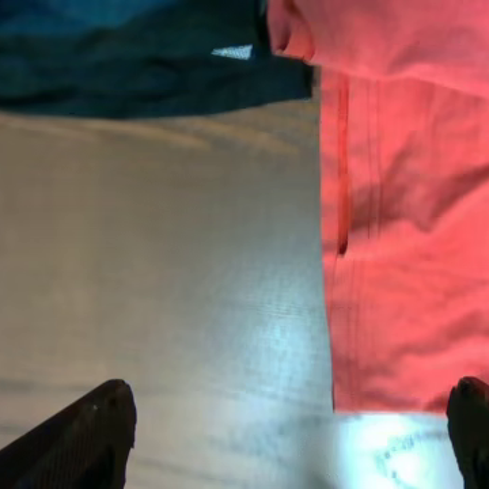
> How far must you still advance to be level with the T-shirt at [94, 59], in metres? Leave out the unit.
0.217
> to reach the T-shirt at [94, 59] do the jaws go right?
No.
